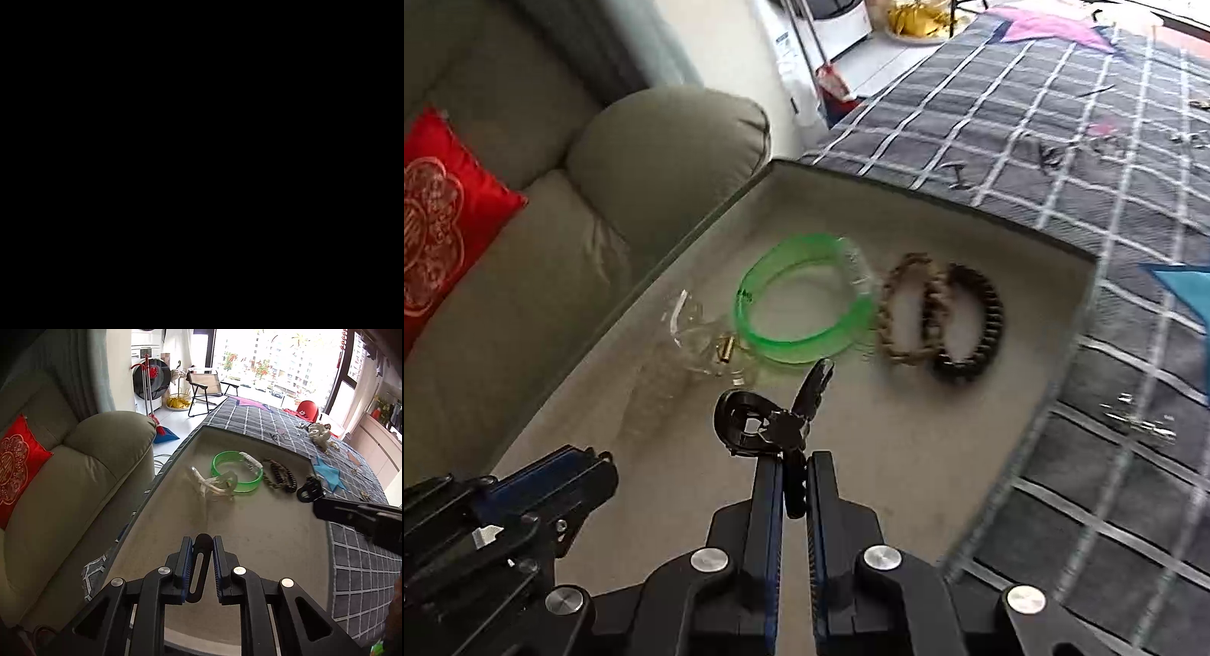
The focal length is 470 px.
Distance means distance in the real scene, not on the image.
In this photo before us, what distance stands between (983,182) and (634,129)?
52.1 cm

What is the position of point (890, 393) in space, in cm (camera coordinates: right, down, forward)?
(3.8, 2.9, 20.8)

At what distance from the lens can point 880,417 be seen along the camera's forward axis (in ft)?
0.666

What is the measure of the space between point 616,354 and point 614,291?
29.3cm

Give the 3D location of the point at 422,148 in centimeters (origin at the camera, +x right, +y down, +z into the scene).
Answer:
(-75.4, -37.2, 65.1)

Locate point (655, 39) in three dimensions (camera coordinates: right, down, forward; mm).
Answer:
(-285, -563, 754)

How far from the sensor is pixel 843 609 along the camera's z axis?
0.232ft

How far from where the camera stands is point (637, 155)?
563 millimetres

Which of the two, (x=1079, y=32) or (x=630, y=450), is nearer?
(x=630, y=450)

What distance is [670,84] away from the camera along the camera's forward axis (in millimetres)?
830

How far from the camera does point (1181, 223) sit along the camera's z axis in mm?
216

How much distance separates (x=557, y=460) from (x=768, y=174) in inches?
8.35

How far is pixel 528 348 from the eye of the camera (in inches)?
19.31

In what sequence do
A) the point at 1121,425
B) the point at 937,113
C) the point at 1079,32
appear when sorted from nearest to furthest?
1. the point at 1121,425
2. the point at 937,113
3. the point at 1079,32

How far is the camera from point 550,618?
0.193 ft

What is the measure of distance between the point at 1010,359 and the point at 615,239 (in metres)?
0.466

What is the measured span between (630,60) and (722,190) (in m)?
0.506

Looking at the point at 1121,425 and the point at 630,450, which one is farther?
the point at 630,450

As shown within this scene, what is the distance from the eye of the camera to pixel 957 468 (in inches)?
7.10

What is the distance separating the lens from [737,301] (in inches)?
9.92

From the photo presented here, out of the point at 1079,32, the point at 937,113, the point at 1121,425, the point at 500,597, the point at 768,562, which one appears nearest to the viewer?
the point at 768,562

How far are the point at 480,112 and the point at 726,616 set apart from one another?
1076 mm

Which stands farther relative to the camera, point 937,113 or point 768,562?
point 937,113
